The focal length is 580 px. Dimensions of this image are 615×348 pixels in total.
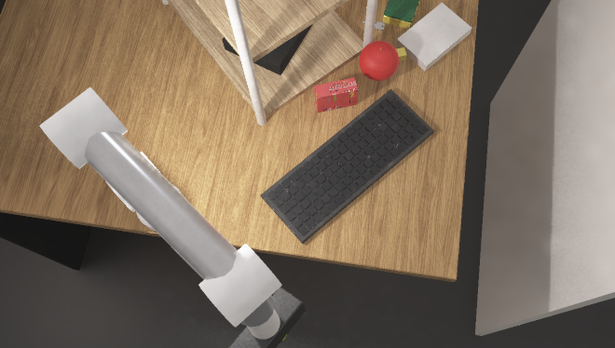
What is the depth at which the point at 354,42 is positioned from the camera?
1.266 m

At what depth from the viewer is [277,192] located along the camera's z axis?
115.4 cm

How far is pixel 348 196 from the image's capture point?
1.147m

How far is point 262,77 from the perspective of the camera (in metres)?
1.244

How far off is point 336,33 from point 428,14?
8.00 inches

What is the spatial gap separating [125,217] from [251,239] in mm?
262

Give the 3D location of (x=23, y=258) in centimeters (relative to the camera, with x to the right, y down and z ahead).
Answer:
(-96.4, 28.7, 194.3)

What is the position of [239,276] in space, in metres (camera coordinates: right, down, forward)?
(-0.085, 0.127, 0.710)

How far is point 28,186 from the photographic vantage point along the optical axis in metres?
1.193

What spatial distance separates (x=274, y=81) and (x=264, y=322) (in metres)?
0.611

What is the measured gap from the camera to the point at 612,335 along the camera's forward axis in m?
1.801

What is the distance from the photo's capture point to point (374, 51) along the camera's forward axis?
1.188m

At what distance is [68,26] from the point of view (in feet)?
4.342

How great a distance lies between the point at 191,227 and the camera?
2.355 ft

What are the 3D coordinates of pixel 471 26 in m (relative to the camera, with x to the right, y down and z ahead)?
(0.361, -0.326, 1.288)

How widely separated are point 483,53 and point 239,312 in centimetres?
173.0

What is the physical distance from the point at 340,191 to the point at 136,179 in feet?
1.692
